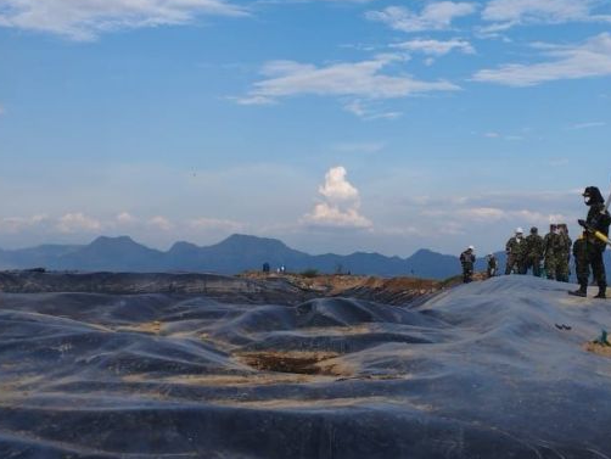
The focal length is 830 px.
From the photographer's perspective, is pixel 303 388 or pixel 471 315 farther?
pixel 471 315

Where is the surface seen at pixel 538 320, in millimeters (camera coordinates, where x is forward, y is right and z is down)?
(8955, 2539, 1008)

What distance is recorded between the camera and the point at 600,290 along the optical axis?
13.0 m

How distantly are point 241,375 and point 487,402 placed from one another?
65.4 inches

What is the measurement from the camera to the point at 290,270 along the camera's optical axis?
124ft

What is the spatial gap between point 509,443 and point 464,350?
280cm

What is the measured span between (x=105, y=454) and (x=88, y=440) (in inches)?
8.7

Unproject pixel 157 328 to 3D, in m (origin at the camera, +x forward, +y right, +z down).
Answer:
(8.33, -1.36, 0.91)

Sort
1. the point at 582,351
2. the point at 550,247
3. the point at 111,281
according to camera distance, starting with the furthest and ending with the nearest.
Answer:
the point at 550,247
the point at 111,281
the point at 582,351

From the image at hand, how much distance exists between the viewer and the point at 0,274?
641 inches

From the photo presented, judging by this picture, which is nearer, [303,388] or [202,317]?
[303,388]

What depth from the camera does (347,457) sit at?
11.6 ft

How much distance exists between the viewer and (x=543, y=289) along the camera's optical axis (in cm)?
1350

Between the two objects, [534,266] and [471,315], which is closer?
[471,315]

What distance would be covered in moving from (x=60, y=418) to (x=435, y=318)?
6.45 metres

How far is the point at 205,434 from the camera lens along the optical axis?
361 centimetres

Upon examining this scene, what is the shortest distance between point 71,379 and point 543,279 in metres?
12.8

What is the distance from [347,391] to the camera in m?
4.65

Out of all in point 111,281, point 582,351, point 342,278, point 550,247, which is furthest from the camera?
point 342,278

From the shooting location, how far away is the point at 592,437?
386 cm

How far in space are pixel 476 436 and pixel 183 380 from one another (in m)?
1.92

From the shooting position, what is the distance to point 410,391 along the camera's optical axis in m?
4.67

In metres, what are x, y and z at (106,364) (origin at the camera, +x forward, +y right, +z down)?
(5.42, -1.18, 0.81)
